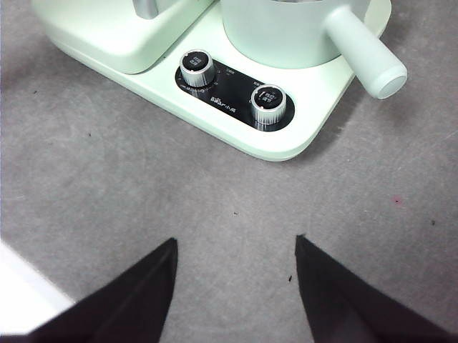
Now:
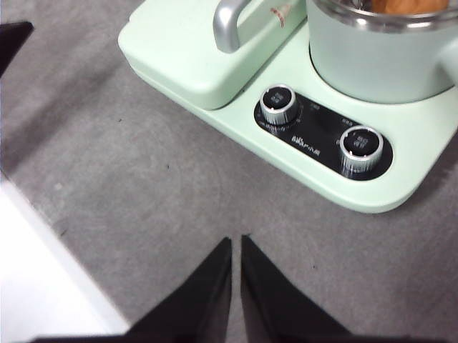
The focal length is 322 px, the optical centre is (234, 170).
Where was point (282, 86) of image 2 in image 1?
[199, 51]
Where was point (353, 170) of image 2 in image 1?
[263, 123]
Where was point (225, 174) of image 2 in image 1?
[149, 139]
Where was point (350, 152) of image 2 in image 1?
[260, 107]
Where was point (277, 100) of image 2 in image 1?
[195, 63]
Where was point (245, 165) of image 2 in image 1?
[170, 130]
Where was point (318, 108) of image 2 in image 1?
[232, 73]
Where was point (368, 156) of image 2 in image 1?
[275, 108]
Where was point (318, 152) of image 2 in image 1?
[234, 110]
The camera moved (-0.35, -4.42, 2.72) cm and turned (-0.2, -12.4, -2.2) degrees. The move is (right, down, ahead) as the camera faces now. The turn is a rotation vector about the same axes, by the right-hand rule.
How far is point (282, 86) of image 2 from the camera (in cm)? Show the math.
Match in image 1: (199, 51)
Lens distortion: small
Without the rotation = (199, 51) rotated by (0.2, 12.4, 2.2) degrees = (274, 50)
Parallax in y = 50 - 86 = -36 px
Pixels from centre = 50 - 170 = -120 px
Depth = (focal length * move down - pixels from centre * move ahead) / parallax = (322 * (-4.42) - (-120) * 2.72) / (-36) = (-1423.24 - (-326.4)) / (-36) = -1096.84 / (-36) = 30.5 cm
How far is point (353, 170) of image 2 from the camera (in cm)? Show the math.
Match in image 1: (263, 123)
Lens distortion: small
Without the rotation = (263, 123) rotated by (0.2, 12.4, 2.2) degrees = (338, 122)
Parallax in y = 122 - 170 = -48 px
Pixels from centre = 122 - 170 = -48 px
Depth = (focal length * move down - pixels from centre * move ahead) / parallax = (322 * (-4.42) - (-48) * 2.72) / (-48) = (-1423.24 - (-130.56)) / (-48) = -1292.68 / (-48) = 26.9 cm
